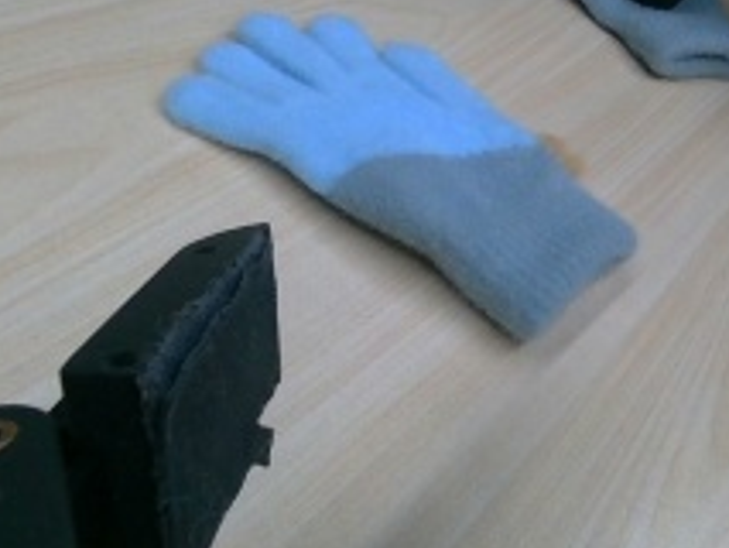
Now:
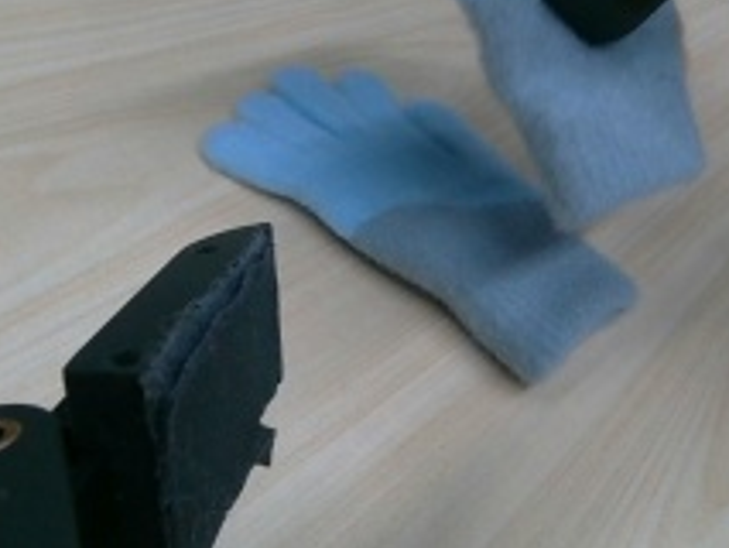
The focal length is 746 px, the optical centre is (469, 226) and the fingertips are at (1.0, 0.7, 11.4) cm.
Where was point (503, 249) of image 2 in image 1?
[491, 199]
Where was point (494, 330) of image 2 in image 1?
[483, 285]
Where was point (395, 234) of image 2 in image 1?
[374, 188]
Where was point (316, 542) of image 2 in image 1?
[296, 520]
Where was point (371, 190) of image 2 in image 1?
[348, 141]
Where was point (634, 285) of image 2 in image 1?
[634, 232]
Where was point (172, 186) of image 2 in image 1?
[133, 146]
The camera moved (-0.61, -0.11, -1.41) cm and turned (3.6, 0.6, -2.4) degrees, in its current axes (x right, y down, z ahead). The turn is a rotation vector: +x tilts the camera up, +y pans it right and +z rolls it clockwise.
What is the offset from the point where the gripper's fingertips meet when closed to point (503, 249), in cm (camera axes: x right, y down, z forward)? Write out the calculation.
Match in image 1: (491, 199)
Lens distortion: small
Corrected for the turn = (491, 199) rotated by (-3.6, -0.6, 2.4) degrees = (483, 247)
Parallax in x = 483 − 503 = -20 px
Pixels from centre = 483 − 469 = 14 px
Depth = (focal length × move right − pixels from centre × move ahead) ÷ parallax = (746 × (-0.61) − 14 × (-1.41)) ÷ (-20) = (-455.06 − (-19.74)) ÷ (-20) = -435.32 ÷ (-20) = 21.8 cm
Right of the camera = (x − centre x) × depth ÷ focal length = (503 − 469) × 21.8 ÷ 746 = 1.0 cm
Down from the camera = (y − centre y) × depth ÷ focal length = (249 − 226) × 21.8 ÷ 746 = 0.7 cm
From the fingertips = (right, down, depth) − fingertips = (1.0, 0.7, 21.8) − (1.0, 0.7, 11.4) = (0.0, 0.0, 10.4) cm
Between the fingers? no
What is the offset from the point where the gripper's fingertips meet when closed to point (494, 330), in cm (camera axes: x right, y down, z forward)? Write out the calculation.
Match in image 1: (483, 285)
Lens distortion: small
Corrected for the turn = (483, 285) rotated by (-3.6, -0.6, 2.4) degrees = (472, 333)
Parallax in x = 472 − 494 = -22 px
Pixels from centre = 472 − 469 = 3 px
Depth = (focal length × move right − pixels from centre × move ahead) ÷ parallax = (746 × (-0.61) − 3 × (-1.41)) ÷ (-22) = (-455.06 − (-4.23)) ÷ (-22) = -450.83 ÷ (-22) = 20.5 cm
Right of the camera = (x − centre x) × depth ÷ focal length = (494 − 469) × 20.5 ÷ 746 = 0.7 cm
Down from the camera = (y − centre y) × depth ÷ focal length = (330 − 226) × 20.5 ÷ 746 = 2.9 cm
From the fingertips = (right, down, depth) − fingertips = (0.7, 2.9, 20.5) − (1.0, 0.7, 11.4) = (-0.3, 2.2, 9.1) cm
Between the fingers? no
